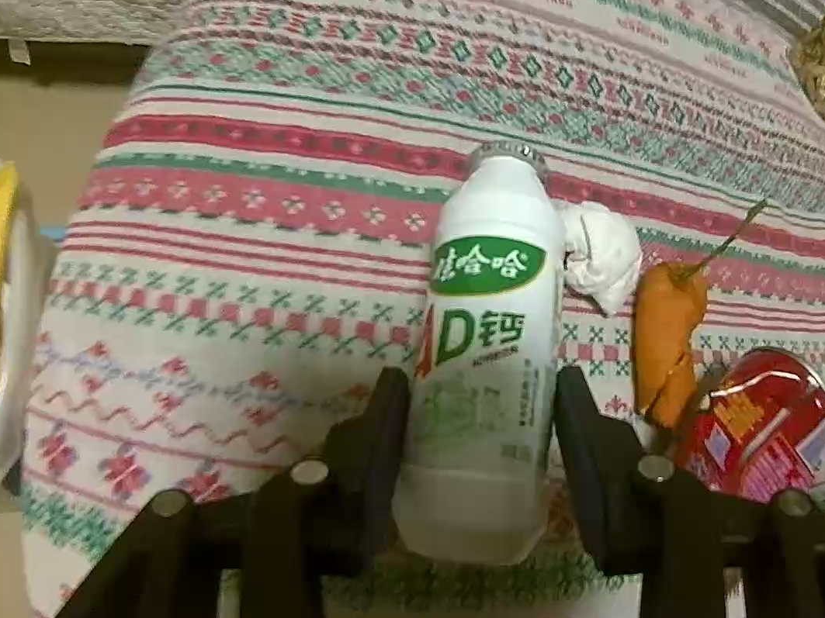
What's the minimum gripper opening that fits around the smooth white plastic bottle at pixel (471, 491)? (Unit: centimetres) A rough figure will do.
3 cm.
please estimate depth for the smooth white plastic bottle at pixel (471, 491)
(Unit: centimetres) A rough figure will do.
10 cm.
